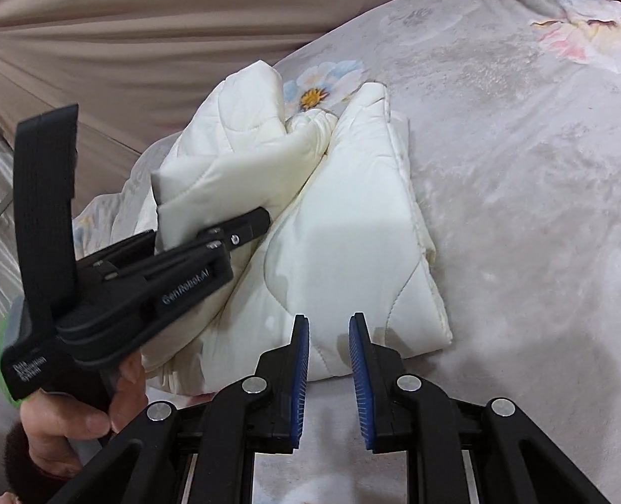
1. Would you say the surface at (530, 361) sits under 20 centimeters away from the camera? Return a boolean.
true
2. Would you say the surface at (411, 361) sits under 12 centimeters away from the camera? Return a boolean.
false
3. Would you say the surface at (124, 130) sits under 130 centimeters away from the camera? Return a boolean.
true
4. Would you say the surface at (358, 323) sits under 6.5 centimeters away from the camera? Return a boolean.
false
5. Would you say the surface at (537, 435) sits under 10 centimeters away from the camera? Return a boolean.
true
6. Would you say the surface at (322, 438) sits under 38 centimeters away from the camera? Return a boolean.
true
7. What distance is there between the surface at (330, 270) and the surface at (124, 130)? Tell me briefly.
Going straight from the surface at (330, 270) to the surface at (124, 130) covers 90.2 centimeters.
